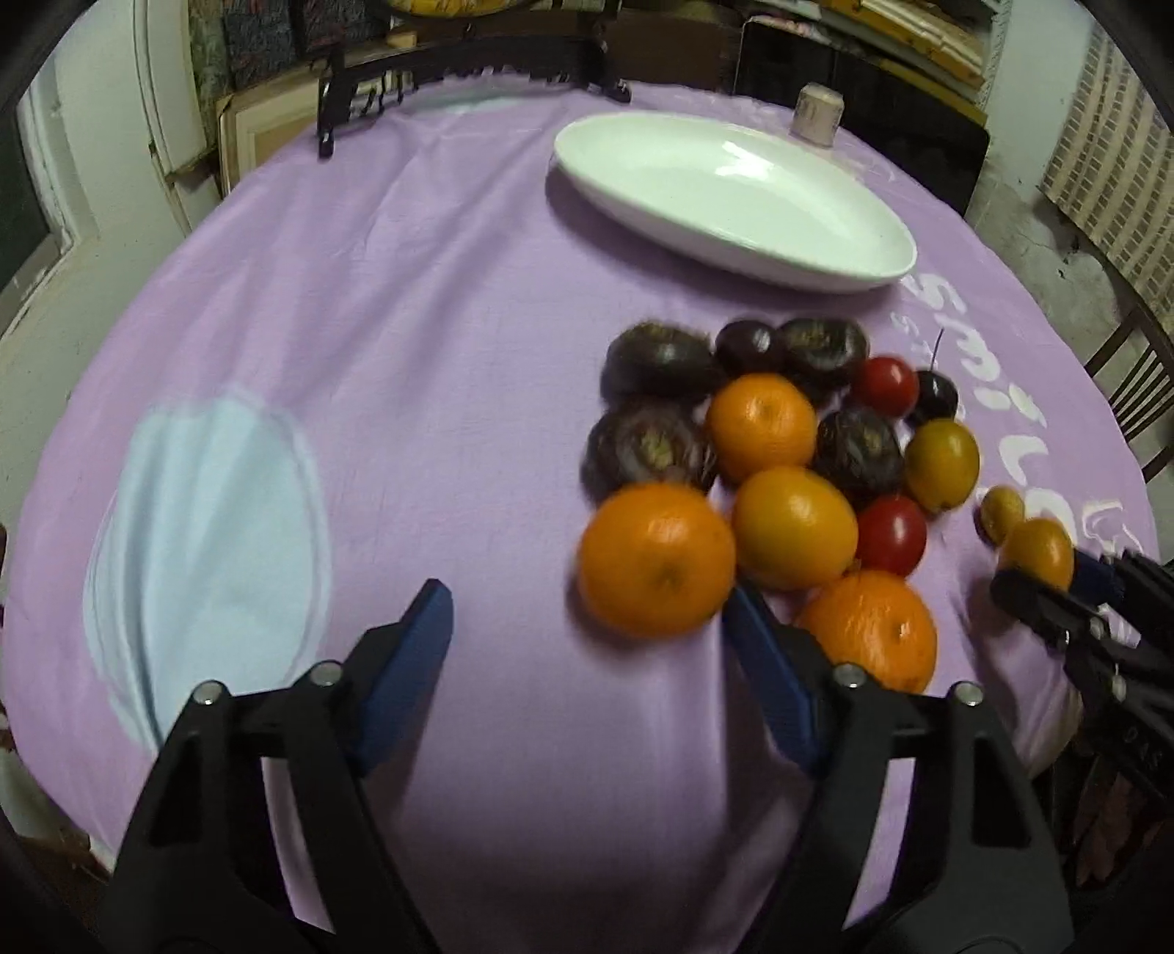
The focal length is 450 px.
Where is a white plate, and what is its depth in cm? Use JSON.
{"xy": [743, 200], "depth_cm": 26.8}
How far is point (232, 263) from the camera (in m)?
0.212
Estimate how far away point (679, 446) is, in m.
0.135
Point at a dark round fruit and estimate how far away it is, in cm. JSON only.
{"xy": [670, 362], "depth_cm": 14.8}
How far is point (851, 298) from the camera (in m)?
0.226
